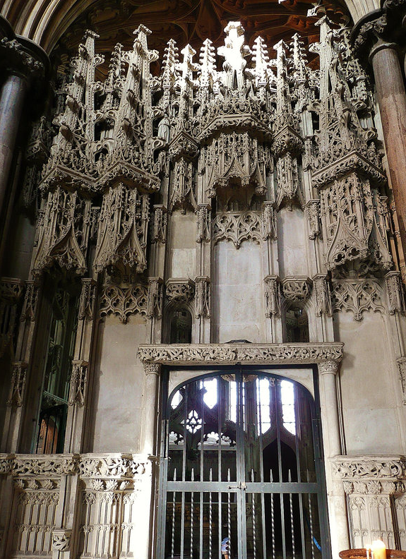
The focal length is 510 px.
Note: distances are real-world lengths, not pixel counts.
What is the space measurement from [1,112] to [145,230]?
11.0 feet

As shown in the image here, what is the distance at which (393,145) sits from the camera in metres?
8.34

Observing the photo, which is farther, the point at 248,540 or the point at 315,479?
the point at 248,540

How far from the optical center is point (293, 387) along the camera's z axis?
8.90 metres

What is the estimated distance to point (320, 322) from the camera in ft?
28.6

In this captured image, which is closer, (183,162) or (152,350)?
(152,350)

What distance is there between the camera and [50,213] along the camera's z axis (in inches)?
366

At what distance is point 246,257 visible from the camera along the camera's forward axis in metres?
9.69

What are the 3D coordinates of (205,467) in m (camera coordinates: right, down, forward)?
(0.08, 5.31, 14.29)

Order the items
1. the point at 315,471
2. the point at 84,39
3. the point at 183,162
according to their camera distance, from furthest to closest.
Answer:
the point at 84,39 → the point at 183,162 → the point at 315,471

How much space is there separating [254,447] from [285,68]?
853 cm

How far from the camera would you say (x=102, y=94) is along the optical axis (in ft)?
35.8

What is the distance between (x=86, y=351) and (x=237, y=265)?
10.5 ft

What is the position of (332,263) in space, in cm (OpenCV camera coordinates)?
(225, -28, 878)

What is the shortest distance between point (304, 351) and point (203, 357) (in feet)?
5.52

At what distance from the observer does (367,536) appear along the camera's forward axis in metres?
7.22

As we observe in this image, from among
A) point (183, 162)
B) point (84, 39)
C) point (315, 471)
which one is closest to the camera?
point (315, 471)

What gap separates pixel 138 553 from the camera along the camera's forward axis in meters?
7.53

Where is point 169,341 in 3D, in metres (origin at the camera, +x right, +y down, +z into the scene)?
(-0.61, 1.12, 9.15)

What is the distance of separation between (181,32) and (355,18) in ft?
17.5

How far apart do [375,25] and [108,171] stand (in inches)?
222

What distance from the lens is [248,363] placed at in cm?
866
